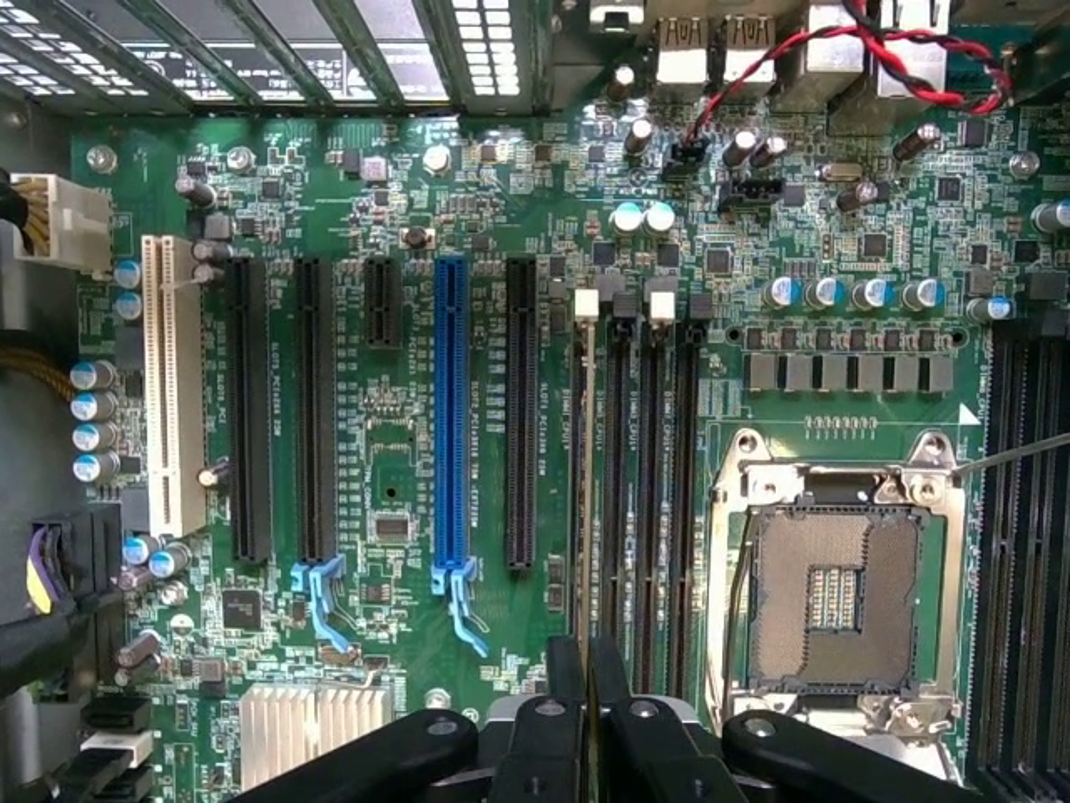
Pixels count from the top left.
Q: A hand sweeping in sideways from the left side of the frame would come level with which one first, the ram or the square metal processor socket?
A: the ram
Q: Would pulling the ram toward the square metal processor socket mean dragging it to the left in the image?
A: no
